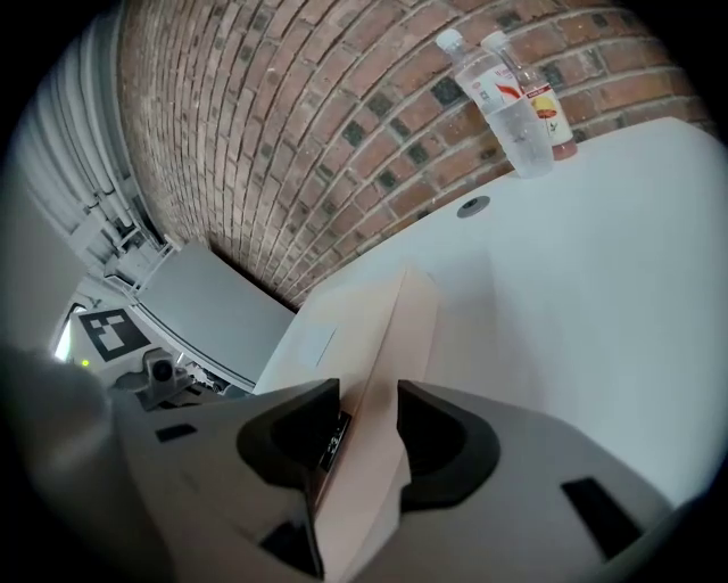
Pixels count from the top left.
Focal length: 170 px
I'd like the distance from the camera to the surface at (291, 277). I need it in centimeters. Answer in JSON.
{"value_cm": 84.1}
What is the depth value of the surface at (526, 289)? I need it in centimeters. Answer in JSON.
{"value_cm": 11.4}
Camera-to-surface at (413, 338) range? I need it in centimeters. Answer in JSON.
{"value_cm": 13.1}
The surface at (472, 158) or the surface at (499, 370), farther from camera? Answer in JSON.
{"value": "surface at (472, 158)"}
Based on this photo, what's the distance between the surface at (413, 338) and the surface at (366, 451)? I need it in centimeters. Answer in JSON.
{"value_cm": 9.0}
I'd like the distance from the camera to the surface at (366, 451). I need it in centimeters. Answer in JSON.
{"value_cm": 9.5}
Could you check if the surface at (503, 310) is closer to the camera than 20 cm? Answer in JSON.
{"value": true}
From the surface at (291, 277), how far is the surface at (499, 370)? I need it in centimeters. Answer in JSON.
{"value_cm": 90.1}
